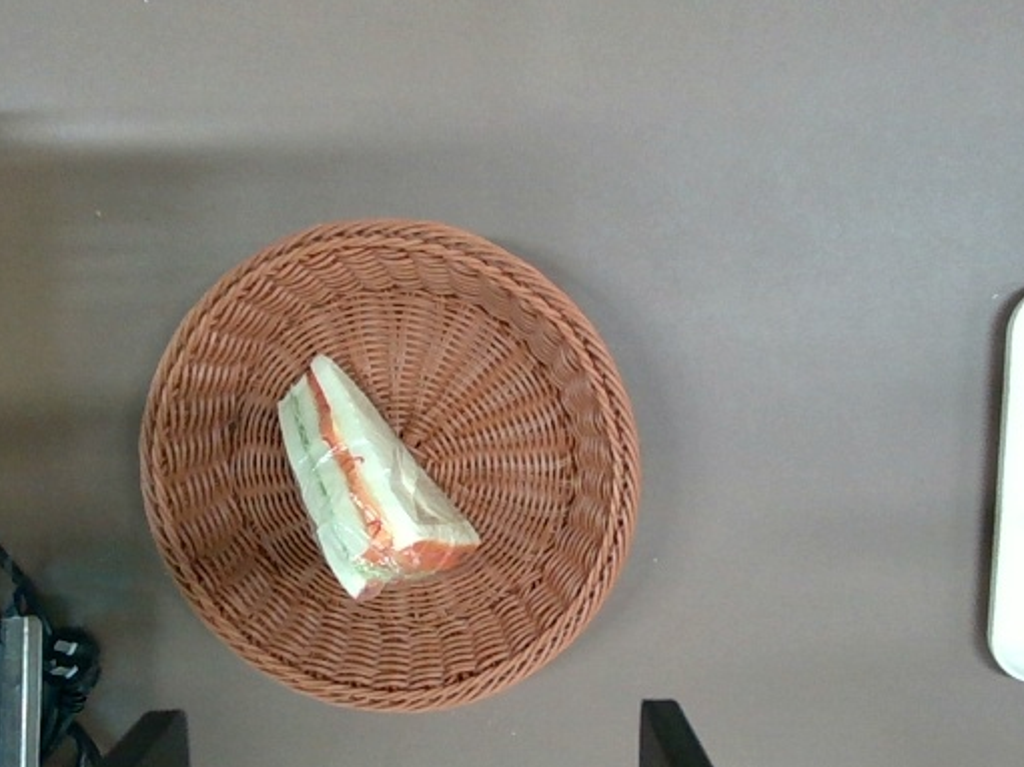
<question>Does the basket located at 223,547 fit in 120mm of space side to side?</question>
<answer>No.</answer>
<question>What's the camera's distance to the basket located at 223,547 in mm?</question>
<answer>488mm.</answer>
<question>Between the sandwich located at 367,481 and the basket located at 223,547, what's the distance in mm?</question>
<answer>146mm.</answer>
